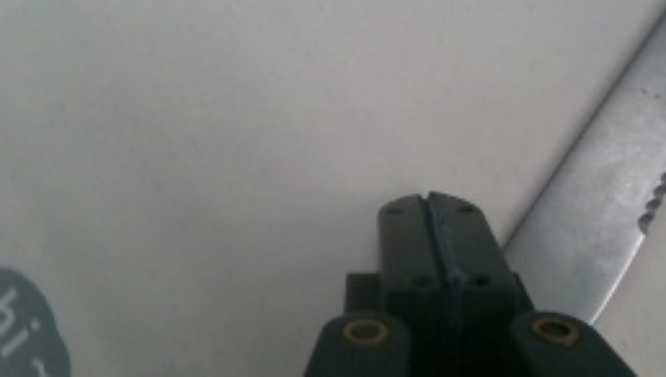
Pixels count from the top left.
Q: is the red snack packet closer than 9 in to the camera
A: not in frame
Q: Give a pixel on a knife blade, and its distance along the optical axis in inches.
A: 654,143, 4.2 in
